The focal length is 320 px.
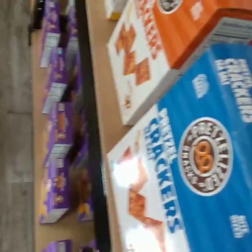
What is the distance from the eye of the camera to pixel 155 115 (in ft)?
0.974

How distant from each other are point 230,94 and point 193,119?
0.124ft

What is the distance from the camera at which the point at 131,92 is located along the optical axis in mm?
410

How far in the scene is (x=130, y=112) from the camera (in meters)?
0.415

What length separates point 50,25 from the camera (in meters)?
1.053

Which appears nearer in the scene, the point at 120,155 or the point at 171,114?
the point at 171,114

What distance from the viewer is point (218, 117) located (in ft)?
0.729

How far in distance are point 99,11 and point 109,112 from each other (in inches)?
7.47

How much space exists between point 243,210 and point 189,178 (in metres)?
0.056

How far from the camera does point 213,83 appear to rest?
0.749ft

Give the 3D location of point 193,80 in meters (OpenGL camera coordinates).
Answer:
(0.053, 0.036, -0.248)

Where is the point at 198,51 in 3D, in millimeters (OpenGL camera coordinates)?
(69, 71, -307)

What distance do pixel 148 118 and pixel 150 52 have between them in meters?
0.096

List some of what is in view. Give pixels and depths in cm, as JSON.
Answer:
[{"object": "orange carton", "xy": [168, 48], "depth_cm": 33.1}, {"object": "tan wooden top shelf", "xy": [102, 105], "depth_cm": 44.1}, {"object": "blue pretzel-cracker carton", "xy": [210, 157], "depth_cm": 22.6}]

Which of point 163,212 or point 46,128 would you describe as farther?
point 46,128

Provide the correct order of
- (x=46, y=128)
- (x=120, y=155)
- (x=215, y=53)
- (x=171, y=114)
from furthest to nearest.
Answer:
(x=46, y=128), (x=120, y=155), (x=171, y=114), (x=215, y=53)

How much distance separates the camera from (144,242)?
310mm

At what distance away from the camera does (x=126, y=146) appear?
1.152ft
